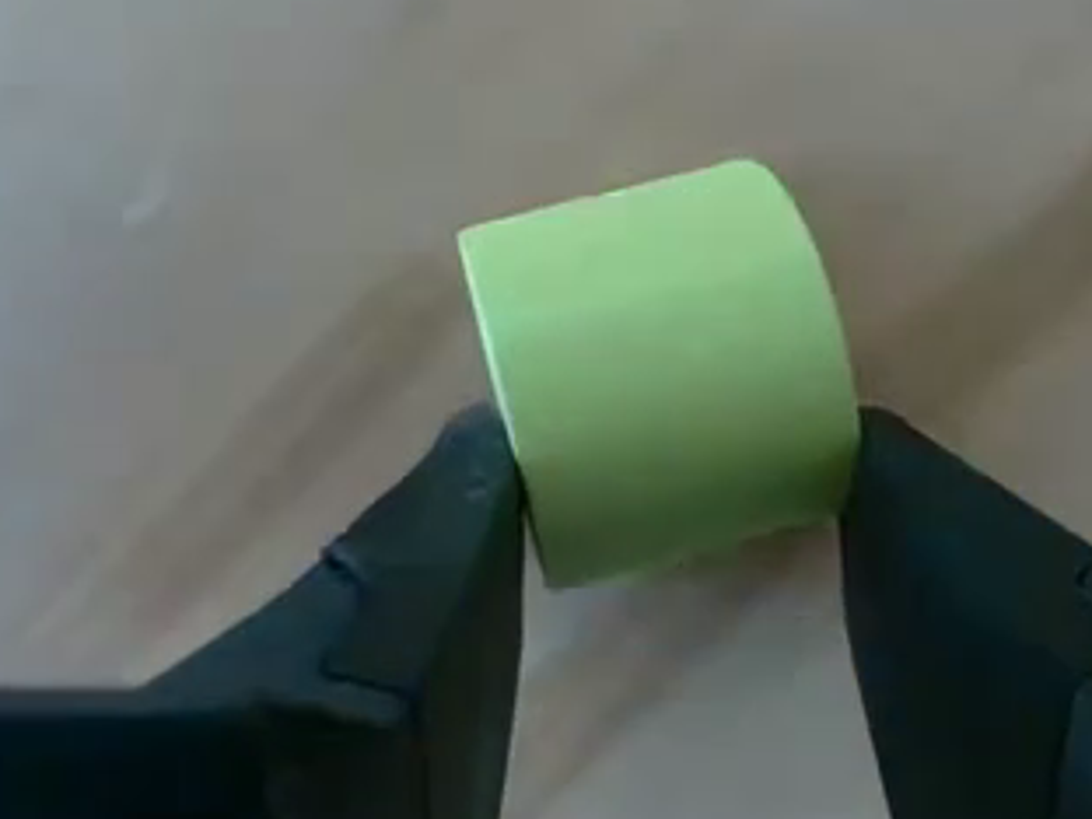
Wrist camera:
In this image, the depth of the yellow-green block is roughly 3.7 inches.
Width-wise, the yellow-green block comes in at 1.1 inches.
